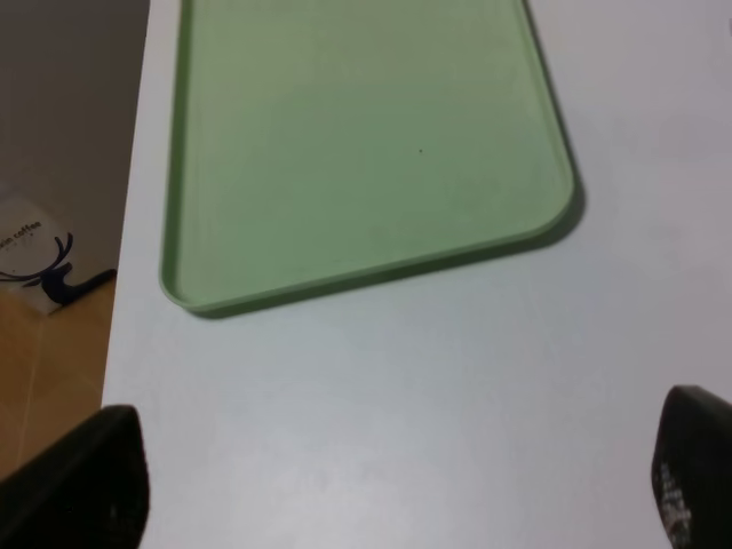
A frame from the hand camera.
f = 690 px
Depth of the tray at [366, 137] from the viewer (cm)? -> approx. 34.9cm
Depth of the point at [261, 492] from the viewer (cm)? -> approx. 28.0cm
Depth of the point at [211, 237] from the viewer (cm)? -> approx. 35.4cm
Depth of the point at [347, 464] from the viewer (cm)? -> approx. 27.4cm
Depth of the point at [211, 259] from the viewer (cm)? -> approx. 34.7cm
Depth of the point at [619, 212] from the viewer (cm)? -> approx. 28.8cm
